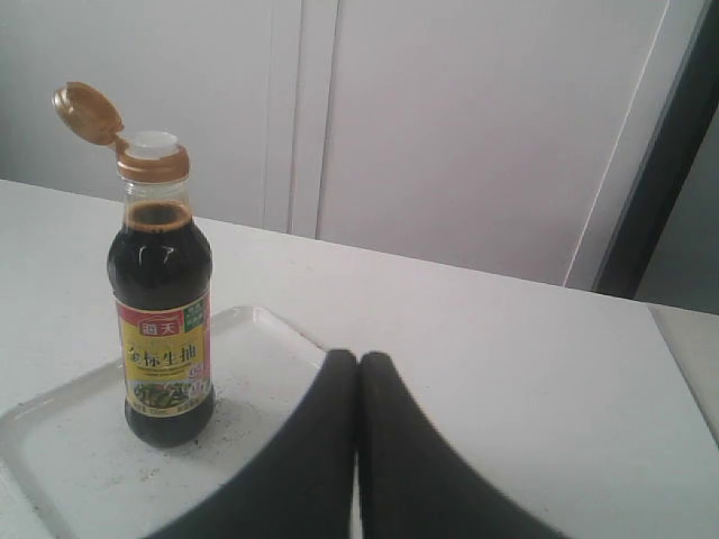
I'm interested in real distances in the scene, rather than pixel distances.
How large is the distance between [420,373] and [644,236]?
0.69 m

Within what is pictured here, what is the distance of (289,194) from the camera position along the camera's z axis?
1202mm

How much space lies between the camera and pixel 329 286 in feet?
2.11

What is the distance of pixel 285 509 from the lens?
0.06 metres

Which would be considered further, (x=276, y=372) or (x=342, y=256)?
(x=342, y=256)

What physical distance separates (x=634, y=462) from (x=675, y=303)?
681mm

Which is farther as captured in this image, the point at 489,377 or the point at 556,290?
the point at 556,290

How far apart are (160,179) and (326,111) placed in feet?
2.63

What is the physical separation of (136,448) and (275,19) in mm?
844

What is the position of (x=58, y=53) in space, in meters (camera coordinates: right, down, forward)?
(-0.618, -0.398, 1.156)

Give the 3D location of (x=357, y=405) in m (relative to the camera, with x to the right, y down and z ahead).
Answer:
(0.000, 0.027, 0.093)

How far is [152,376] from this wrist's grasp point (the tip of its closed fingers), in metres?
0.30

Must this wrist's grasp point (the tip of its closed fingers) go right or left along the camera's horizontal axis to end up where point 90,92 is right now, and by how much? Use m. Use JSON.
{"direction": "left", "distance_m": 0.159}

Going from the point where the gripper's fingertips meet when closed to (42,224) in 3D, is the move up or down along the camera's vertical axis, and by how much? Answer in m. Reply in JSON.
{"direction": "up", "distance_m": 0.058}

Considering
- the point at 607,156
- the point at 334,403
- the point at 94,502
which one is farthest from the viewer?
the point at 607,156

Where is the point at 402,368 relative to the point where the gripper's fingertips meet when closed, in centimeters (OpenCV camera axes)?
(4.4, 8.8, 41.6)

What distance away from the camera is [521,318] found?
63.6 centimetres

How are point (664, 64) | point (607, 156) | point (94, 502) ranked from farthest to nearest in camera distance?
point (607, 156), point (664, 64), point (94, 502)

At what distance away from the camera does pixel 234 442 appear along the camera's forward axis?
1.428 ft

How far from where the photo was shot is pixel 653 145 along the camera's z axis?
97.1 centimetres

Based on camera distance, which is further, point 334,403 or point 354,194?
point 354,194

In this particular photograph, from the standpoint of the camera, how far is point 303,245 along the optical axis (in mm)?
721

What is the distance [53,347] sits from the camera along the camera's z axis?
505mm

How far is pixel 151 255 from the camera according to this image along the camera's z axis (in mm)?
344

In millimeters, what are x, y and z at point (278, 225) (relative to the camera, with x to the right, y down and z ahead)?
(-179, -46, 1241)

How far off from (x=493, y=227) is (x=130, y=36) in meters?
0.82

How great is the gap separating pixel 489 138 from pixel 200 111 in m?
0.59
